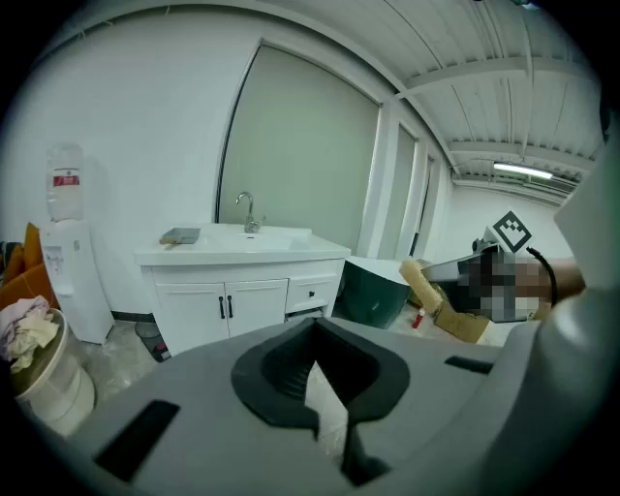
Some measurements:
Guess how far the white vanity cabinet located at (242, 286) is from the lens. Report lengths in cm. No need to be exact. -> About 61 cm.
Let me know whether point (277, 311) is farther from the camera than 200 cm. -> No.
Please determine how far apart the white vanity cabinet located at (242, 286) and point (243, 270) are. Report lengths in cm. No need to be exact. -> About 8 cm.
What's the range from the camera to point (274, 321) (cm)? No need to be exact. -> About 75 cm.
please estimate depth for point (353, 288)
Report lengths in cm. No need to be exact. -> About 115 cm.
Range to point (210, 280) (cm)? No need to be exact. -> About 53 cm.
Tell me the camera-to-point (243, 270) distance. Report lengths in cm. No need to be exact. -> About 59 cm.
